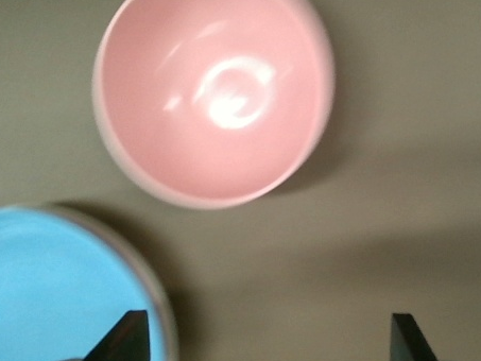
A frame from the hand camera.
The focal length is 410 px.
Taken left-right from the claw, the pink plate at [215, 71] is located 0.04m to the left.
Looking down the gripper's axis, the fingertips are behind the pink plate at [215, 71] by 0.12m.
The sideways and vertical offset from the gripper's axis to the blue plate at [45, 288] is 0.18m to the left and 0.04m down.
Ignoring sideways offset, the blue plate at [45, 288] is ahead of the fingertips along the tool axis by 0.13m.
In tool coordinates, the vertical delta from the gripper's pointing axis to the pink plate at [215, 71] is 0.11m up.
